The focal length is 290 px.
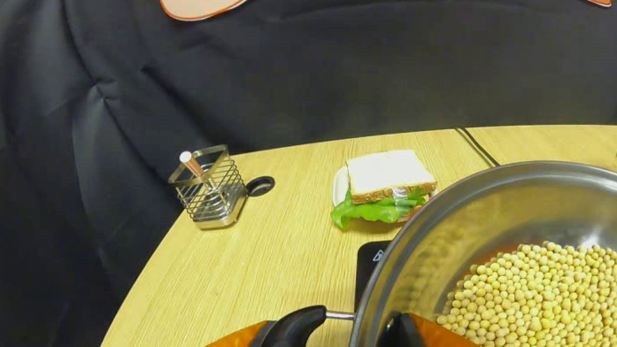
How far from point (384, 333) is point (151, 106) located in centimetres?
75.4

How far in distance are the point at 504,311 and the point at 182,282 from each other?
352mm

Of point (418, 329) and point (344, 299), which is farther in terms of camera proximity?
point (344, 299)

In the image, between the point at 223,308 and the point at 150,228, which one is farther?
the point at 150,228

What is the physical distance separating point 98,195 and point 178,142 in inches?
10.61

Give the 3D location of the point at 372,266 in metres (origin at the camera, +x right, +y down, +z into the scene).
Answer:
(0.055, 0.091, 0.229)

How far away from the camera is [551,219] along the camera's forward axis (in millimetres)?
168

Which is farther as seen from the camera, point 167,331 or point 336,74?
point 336,74

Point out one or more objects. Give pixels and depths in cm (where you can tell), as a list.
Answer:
- wire caddy [210,187]
- plate [341,187]
- steel pot [517,208]: 17.2 cm
- black induction cooktop [371,261]

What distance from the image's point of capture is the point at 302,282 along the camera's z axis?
0.286 meters

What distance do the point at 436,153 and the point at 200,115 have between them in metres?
0.572

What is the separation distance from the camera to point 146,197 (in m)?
0.648

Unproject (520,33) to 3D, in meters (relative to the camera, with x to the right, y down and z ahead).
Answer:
(0.405, -0.333, 0.375)

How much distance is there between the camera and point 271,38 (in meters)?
0.521

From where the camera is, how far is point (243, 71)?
0.583 metres

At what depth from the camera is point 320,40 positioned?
19.98 inches

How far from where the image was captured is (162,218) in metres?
0.678

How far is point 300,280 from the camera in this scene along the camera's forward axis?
291 mm
